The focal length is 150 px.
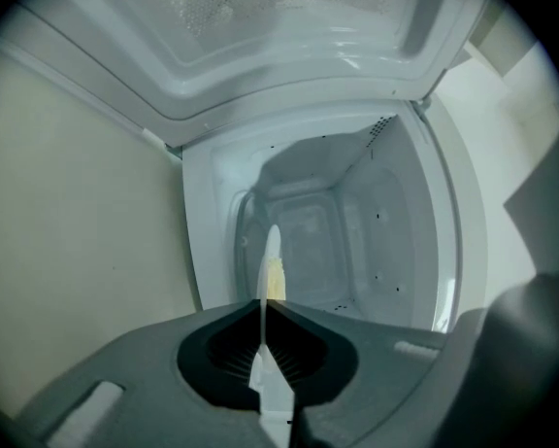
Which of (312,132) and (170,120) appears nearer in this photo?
(170,120)

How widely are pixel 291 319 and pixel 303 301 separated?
0.306m

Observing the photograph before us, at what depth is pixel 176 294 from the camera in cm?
10.4

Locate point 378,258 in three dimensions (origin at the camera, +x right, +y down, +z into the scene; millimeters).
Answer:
(166, 56, 220)

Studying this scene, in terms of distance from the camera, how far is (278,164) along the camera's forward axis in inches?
8.76

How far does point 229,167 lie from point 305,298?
340 millimetres

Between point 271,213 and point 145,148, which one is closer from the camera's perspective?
point 145,148

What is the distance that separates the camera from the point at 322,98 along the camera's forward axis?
92 mm

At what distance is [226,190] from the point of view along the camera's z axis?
14.1 cm

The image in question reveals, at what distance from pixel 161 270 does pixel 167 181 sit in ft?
0.274

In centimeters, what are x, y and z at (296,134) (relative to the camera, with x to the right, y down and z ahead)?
(1.7, -8.2, 12.4)

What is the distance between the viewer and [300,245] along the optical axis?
356 millimetres

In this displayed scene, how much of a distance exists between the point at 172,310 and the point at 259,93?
0.597ft

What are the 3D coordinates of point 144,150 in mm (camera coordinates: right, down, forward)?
(-113, -65, 87)

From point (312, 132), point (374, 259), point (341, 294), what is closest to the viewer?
point (312, 132)

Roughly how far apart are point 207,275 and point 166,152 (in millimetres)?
127

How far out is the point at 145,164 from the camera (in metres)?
0.090

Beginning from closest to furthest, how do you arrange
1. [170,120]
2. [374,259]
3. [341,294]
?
1. [170,120]
2. [374,259]
3. [341,294]

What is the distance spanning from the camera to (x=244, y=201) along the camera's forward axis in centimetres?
18.2

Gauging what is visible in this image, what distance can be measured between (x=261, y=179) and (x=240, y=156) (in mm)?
104

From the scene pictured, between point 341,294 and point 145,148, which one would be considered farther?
point 341,294

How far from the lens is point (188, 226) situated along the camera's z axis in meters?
0.112

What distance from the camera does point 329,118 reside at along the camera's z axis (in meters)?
0.108
